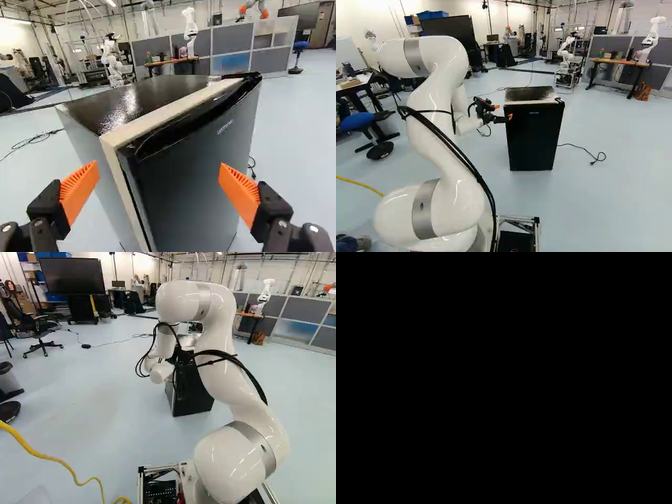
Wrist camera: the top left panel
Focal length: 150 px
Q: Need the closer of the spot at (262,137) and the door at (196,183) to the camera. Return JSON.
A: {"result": "door at (196,183)"}
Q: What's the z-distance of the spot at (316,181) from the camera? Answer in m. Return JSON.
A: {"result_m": 1.063}
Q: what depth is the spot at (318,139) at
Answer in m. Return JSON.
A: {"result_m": 1.480}
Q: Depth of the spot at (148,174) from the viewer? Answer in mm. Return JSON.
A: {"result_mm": 210}
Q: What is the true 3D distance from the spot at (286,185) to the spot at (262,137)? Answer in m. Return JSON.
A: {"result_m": 0.634}
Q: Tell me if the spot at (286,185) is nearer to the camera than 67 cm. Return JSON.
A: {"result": false}
